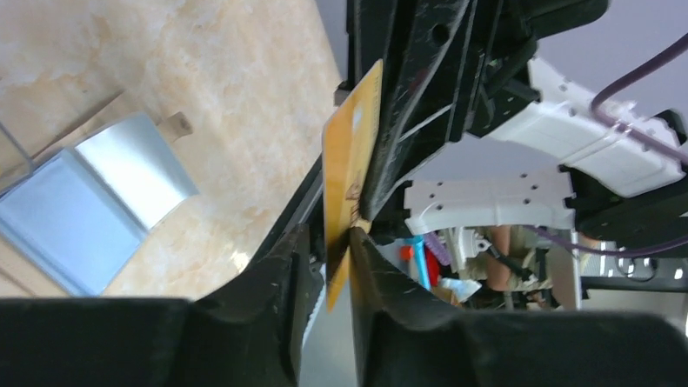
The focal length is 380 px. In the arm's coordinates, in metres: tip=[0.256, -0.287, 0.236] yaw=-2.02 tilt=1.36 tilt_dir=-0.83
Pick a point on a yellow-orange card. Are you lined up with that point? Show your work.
Yellow-orange card: pixel (350, 128)
Going straight down, the gripper lands at: (52, 256)
Gap right in the image ≈ -0.030 m (as if seen from straight overhead; perspective puts the point's pixel right of the landing spot)
Gap up in the image ≈ 0.029 m
Image right, in the arm's axes = (cos(yaw), sin(yaw)) = (cos(-2.02), sin(-2.02)) = (-0.434, -0.901)
Image up, in the arm's axes = (-sin(yaw), cos(yaw)) = (0.901, -0.434)
Move = gap right × image right + gap up × image up = -0.030 × (-0.434, -0.901) + 0.029 × (0.901, -0.434) = (0.039, 0.014) m
Target = tip + move = (0.256, -0.287) + (0.039, 0.014) = (0.295, -0.273) m
Distance to move = √(0.039² + 0.014²) = 0.041 m
Lined up (within 0.02 m)? 0.041 ≥ 0.02, so no
